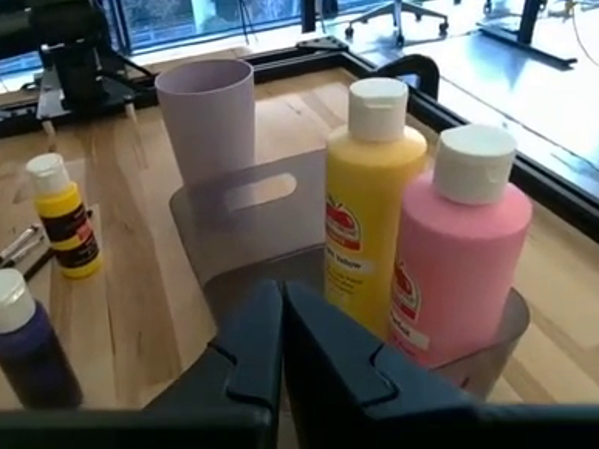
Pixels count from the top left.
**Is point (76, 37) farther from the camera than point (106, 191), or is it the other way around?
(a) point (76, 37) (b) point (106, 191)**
a

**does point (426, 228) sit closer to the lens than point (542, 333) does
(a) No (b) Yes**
b

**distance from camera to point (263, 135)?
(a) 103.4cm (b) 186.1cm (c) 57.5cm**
c

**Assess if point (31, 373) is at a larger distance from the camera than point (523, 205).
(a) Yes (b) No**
a

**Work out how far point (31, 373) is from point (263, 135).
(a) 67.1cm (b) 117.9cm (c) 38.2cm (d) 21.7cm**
c

